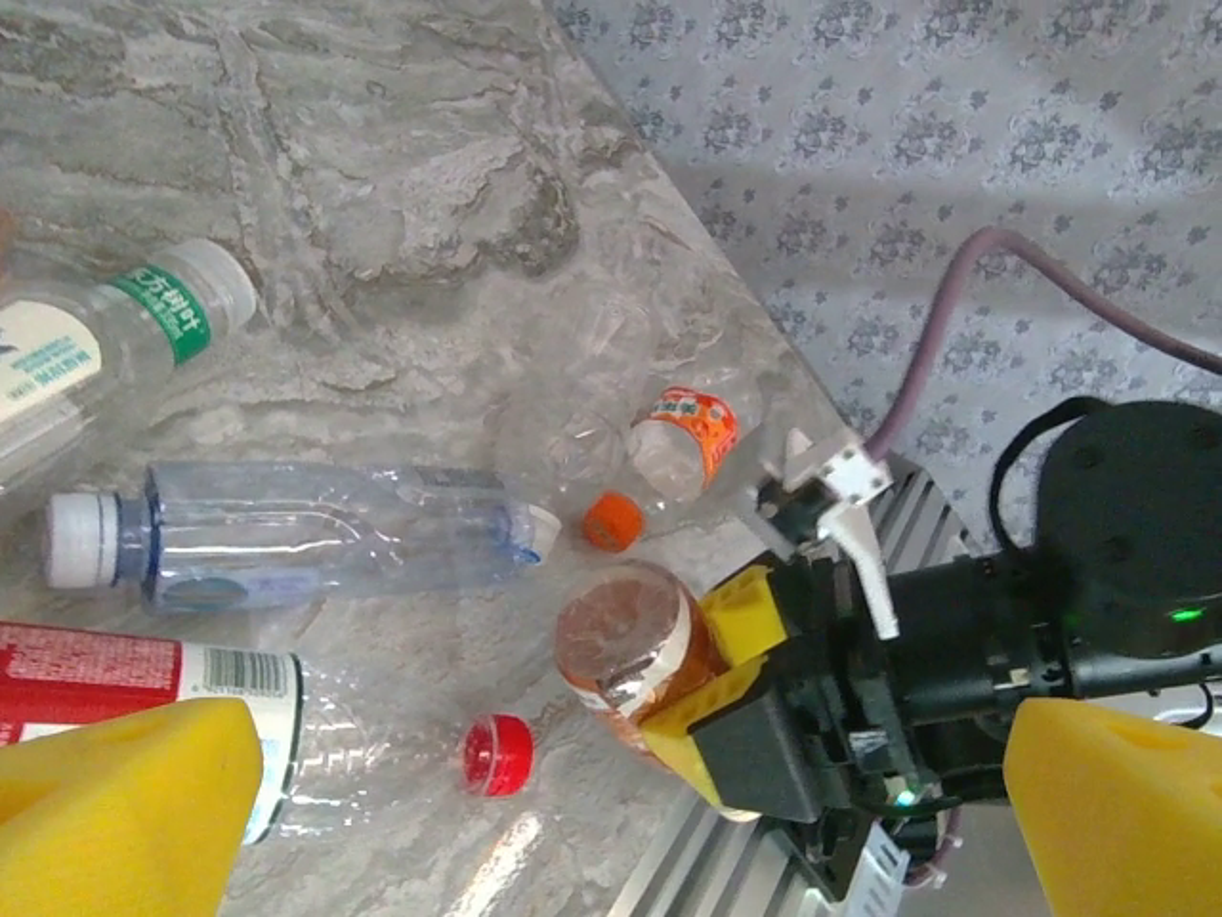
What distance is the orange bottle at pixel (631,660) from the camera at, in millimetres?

272 millimetres

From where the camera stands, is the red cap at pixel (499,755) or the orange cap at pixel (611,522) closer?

the red cap

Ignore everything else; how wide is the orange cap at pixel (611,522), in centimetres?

3.0 centimetres

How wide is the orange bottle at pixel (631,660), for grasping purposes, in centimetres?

5.7 centimetres

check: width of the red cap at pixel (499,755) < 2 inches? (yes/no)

yes

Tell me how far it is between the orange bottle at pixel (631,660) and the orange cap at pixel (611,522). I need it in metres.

0.141 metres

